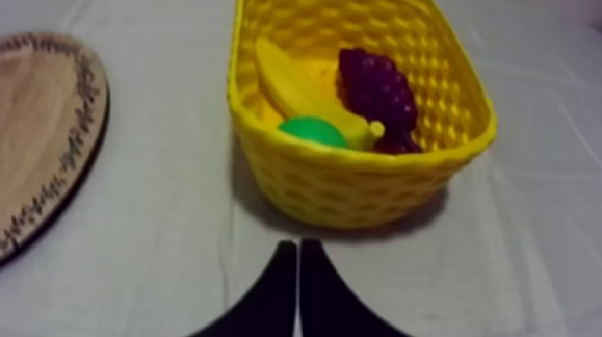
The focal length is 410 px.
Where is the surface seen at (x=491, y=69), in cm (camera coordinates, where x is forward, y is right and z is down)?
(46.0, 24.0, -12.6)

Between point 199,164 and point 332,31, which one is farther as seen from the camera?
point 332,31

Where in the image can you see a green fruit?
[312, 131]

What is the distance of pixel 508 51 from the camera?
495 mm

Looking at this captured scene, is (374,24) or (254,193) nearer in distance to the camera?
(254,193)

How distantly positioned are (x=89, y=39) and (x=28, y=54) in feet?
0.251

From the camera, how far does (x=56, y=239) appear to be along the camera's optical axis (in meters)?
0.264

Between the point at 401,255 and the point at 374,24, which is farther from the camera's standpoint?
the point at 374,24

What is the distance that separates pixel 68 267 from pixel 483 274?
0.319 meters

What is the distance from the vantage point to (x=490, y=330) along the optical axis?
26.3cm

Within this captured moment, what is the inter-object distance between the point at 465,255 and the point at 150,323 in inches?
9.52

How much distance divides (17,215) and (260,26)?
26.8 cm

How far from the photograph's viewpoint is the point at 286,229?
0.298m

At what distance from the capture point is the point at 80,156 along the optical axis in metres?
0.295

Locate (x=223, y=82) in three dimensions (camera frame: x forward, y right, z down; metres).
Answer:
(0.381, -0.076, -0.083)

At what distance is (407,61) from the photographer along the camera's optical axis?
37.6 cm

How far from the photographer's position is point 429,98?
0.340 m

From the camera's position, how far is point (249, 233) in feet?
0.959
